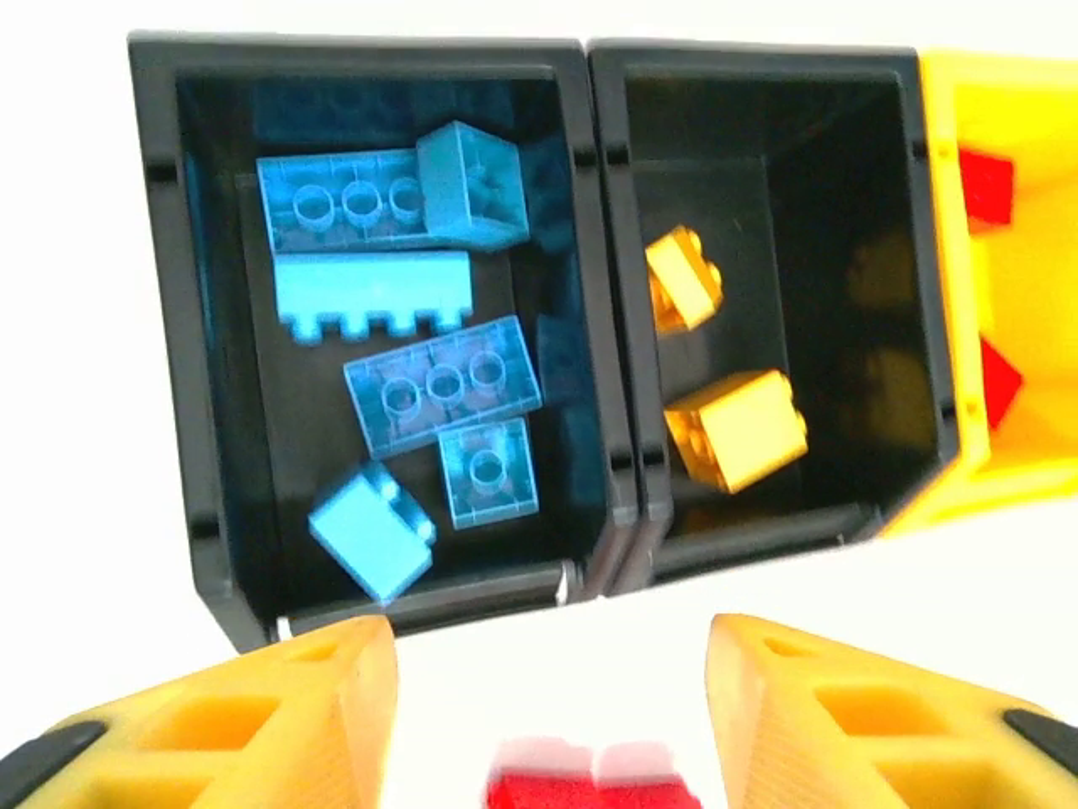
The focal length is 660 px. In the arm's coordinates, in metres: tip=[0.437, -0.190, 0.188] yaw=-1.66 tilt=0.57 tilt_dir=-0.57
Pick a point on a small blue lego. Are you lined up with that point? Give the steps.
Small blue lego: pixel (489, 472)
Spot straight below the gripper: (426, 517)
Error right in the image ≈ 0.020 m
Error up in the image ≈ 0.018 m
Image right, in the arm's axes = (cos(yaw), sin(yaw)) = (cos(-1.66), sin(-1.66)) = (-0.089, -0.996)
Image up, in the arm's axes = (-sin(yaw), cos(yaw)) = (0.996, -0.089)
Move = error right * image right + error up * image up = 0.020 * (-0.089, -0.996) + 0.018 * (0.996, -0.089) = (0.016, -0.022) m
Target = tip + move = (0.437, -0.190) + (0.016, -0.022) = (0.453, -0.212) m
Distance to move = sqrt(0.016^2 + (-0.022)^2) = 0.027 m
Lined up (within 0.02 m)? 0.027 >= 0.02, so no
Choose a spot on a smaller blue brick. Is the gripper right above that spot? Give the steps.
Smaller blue brick: pixel (373, 526)
Spot straight below the gripper: (426, 517)
Error right in the image ≈ -0.022 m
Error up in the image ≈ 0.006 m
Image right, in the arm's axes = (cos(yaw), sin(yaw)) = (cos(-1.66), sin(-1.66)) = (-0.089, -0.996)
Image up, in the arm's axes = (-sin(yaw), cos(yaw)) = (0.996, -0.089)
Move = error right * image right + error up * image up = -0.022 * (-0.089, -0.996) + 0.006 * (0.996, -0.089) = (0.008, 0.021) m
Target = tip + move = (0.437, -0.190) + (0.008, 0.021) = (0.445, -0.169) m
Distance to move = sqrt(0.008^2 + 0.021^2) = 0.022 m
Lined up (within 0.02 m)? 0.022 >= 0.02, so no
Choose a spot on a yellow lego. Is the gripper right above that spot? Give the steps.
Yellow lego: pixel (738, 430)
Spot straight below the gripper: (426, 517)
Error right in the image ≈ 0.115 m
Error up in the image ≈ 0.032 m
Image right, in the arm's axes = (cos(yaw), sin(yaw)) = (cos(-1.66), sin(-1.66)) = (-0.089, -0.996)
Image up, in the arm's axes = (-sin(yaw), cos(yaw)) = (0.996, -0.089)
Move = error right * image right + error up * image up = 0.115 * (-0.089, -0.996) + 0.032 * (0.996, -0.089) = (0.022, -0.117) m
Target = tip + move = (0.437, -0.190) + (0.022, -0.117) = (0.459, -0.307) m
Distance to move = sqrt(0.022^2 + (-0.117)^2) = 0.119 m
Lined up (within 0.02 m)? 0.119 >= 0.02, so no
